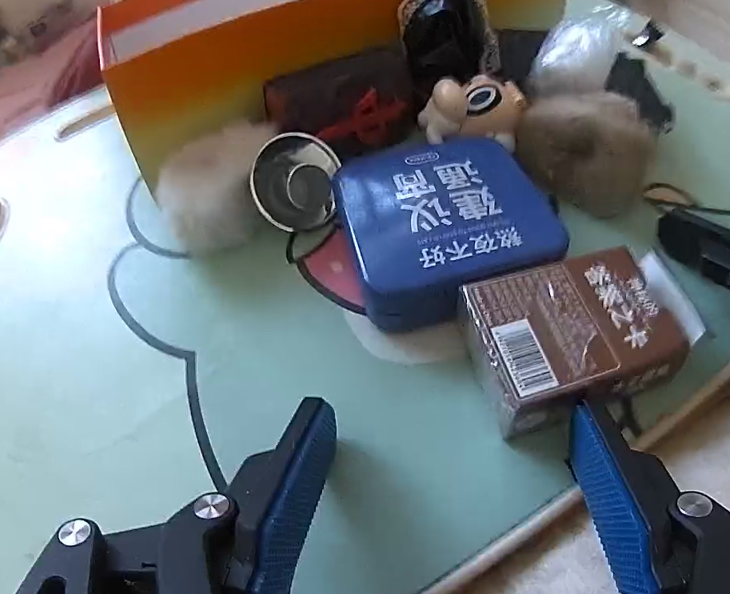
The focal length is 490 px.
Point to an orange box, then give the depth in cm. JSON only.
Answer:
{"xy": [324, 12], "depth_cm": 17.5}

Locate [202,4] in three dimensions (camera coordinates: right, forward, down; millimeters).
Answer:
(-108, 253, -176)

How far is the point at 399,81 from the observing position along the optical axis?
7.23 inches

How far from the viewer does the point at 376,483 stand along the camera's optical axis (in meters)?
0.118

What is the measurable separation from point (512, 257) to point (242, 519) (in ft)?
0.329

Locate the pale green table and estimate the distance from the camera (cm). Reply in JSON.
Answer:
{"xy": [51, 355], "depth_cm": 15.3}

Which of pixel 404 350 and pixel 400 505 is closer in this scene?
pixel 400 505

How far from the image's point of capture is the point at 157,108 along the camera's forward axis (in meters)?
0.167

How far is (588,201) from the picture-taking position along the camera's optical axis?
17.3cm

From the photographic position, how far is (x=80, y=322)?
0.161 meters

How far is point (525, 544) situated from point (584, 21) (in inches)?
8.17

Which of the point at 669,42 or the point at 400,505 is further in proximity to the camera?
the point at 669,42

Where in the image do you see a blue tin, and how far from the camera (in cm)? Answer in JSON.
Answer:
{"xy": [452, 226], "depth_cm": 14.5}

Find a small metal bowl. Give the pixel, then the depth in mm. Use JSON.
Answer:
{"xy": [291, 179], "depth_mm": 171}

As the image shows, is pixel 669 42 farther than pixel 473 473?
Yes

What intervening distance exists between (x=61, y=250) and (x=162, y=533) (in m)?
0.165

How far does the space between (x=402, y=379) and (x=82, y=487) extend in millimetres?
103

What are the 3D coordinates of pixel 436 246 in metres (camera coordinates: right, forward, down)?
(0.021, 0.141, -0.015)

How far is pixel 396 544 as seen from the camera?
0.108 m

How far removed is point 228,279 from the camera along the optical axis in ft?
0.549

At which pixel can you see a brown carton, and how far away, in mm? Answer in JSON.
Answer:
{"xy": [572, 331], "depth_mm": 120}

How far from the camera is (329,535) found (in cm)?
11.1
